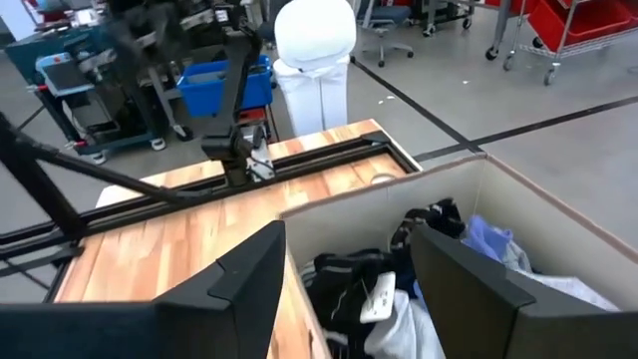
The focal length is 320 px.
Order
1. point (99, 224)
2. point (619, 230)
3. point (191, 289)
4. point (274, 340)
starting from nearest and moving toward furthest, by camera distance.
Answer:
point (191, 289), point (274, 340), point (99, 224), point (619, 230)

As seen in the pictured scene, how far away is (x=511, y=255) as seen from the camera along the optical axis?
32.0 cm

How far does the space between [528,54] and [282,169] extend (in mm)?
3215

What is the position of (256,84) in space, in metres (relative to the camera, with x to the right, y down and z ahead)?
(-0.400, -0.612, 2.024)

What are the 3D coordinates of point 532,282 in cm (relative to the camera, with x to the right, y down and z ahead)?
(4.5, 2.1, 6.8)

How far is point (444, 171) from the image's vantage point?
0.401 meters

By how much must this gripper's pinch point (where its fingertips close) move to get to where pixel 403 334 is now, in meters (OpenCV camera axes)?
(0.061, 0.113, 0.169)

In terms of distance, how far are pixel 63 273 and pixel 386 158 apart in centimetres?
71.1

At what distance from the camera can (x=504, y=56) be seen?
3033mm

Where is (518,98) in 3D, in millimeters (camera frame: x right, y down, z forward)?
(1473, -622, 2385)

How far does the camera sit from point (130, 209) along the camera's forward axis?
28.71 inches

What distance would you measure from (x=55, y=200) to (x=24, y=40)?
6.987ft

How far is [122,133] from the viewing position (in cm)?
245.2

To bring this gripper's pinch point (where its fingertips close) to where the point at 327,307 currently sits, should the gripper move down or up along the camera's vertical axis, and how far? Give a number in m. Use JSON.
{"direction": "down", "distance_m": 0.110}

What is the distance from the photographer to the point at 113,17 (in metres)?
0.380

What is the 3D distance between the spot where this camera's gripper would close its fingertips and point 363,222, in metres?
0.306

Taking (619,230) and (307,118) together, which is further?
(307,118)

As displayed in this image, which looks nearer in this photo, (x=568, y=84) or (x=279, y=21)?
(x=279, y=21)

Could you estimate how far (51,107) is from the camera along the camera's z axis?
2.152 metres

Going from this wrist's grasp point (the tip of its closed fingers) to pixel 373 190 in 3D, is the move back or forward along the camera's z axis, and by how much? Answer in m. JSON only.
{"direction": "forward", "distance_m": 0.281}

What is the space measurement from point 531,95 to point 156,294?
275.2 centimetres

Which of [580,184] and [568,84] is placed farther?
[568,84]

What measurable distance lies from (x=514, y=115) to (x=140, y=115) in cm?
275.7

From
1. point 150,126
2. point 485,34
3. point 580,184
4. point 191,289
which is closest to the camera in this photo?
point 191,289

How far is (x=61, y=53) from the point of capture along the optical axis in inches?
78.06

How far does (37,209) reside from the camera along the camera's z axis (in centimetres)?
204.7

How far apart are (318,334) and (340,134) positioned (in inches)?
27.20
